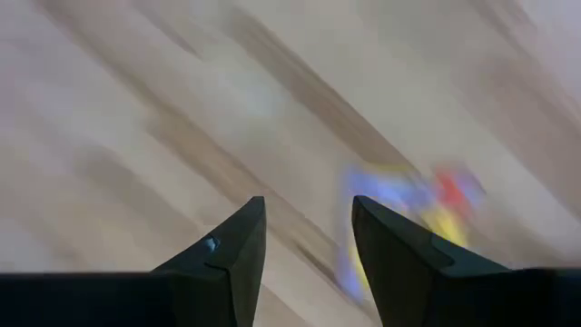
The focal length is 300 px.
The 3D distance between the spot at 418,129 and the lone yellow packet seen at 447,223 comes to 6.4cm.
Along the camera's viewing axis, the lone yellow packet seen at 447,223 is 18.8cm out.
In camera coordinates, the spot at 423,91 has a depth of 17.6cm.
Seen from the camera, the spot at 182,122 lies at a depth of 19.8cm.
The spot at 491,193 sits 18.1cm from the camera.
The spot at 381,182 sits 18.9cm from the camera.
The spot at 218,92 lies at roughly 19.1cm from the camera.
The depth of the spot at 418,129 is 18.0cm.
